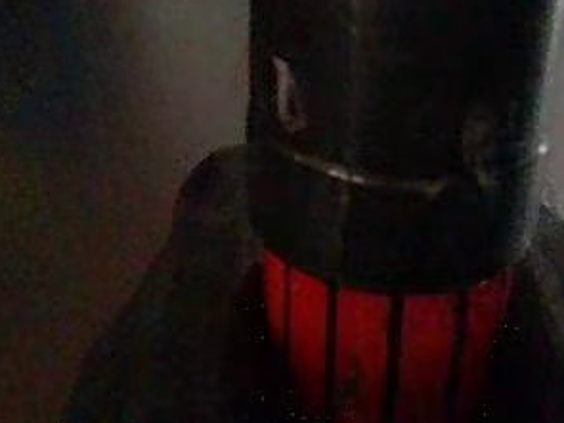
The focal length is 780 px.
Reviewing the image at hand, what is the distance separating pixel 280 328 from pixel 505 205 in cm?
2.1

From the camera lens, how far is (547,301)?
0.211 feet

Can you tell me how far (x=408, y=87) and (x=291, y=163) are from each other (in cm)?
1.1

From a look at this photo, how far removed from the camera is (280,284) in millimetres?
65

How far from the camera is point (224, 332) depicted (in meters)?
0.062

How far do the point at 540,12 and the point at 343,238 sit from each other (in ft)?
0.071

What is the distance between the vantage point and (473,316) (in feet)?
0.204

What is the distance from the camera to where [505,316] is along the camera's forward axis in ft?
0.220

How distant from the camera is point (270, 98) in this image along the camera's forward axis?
0.060 m

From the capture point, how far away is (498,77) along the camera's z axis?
5.4cm

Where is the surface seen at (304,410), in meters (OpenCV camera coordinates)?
(0.002, 0.017, 0.069)

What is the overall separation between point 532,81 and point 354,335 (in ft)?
0.078

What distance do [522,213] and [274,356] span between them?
0.080 ft

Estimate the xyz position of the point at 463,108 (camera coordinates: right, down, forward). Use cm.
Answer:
(1.3, -0.7, 5.4)

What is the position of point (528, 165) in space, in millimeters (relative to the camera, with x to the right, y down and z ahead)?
(19, -4, 59)

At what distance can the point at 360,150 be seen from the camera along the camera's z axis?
5.6cm

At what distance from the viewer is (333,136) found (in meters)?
0.056

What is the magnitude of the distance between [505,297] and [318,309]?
1.6 cm
